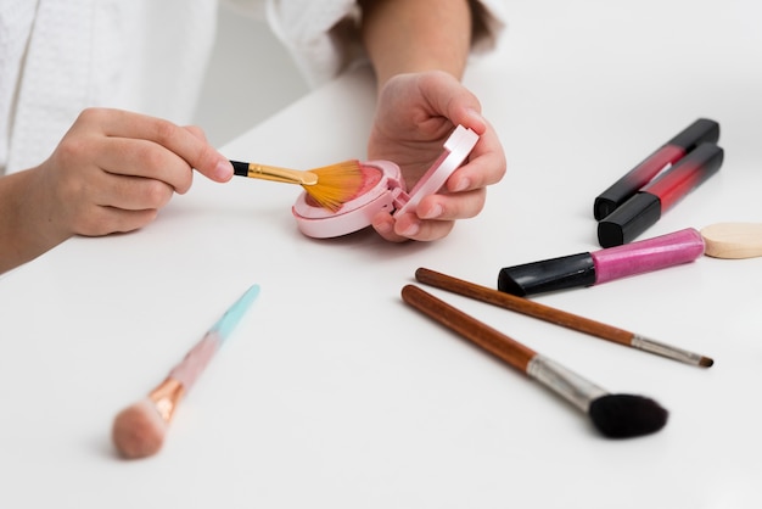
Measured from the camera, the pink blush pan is 757 millimetres away.
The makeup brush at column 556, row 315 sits 678 millimetres from the camera.
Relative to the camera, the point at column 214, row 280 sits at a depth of 722 millimetres.
